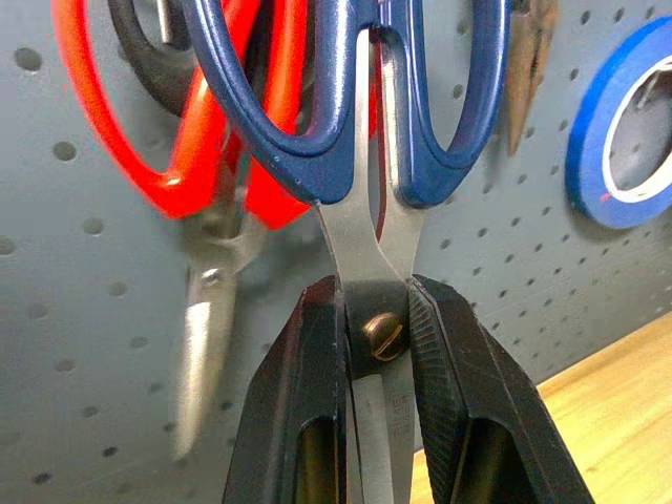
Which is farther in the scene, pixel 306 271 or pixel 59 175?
pixel 306 271

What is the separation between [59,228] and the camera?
0.12 meters

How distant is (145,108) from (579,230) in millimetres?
244

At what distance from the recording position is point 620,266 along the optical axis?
0.29 meters

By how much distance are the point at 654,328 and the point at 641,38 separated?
0.932 ft

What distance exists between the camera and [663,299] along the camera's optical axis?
0.36 meters

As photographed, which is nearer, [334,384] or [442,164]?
[334,384]

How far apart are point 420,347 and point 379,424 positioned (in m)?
0.03

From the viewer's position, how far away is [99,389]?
6.07 inches

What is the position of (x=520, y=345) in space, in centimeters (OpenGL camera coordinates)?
(12.5, -6.1, -27.8)

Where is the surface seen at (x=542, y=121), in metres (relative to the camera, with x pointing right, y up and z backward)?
(0.100, 0.065, -0.197)

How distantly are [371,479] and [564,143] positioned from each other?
19.2cm

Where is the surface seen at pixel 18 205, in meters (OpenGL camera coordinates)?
(-0.091, 0.015, -0.117)

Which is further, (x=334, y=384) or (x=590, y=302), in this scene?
(x=590, y=302)

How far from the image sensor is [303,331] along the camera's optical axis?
76 mm

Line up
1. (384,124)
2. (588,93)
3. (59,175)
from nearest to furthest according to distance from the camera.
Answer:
(384,124) → (59,175) → (588,93)

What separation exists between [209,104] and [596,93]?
0.631ft

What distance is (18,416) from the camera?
0.14 meters

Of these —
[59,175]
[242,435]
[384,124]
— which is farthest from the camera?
[59,175]

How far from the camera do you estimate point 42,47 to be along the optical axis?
0.10 m

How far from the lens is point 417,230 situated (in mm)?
92

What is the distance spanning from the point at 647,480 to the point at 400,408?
263mm

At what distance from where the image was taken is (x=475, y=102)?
0.10 meters
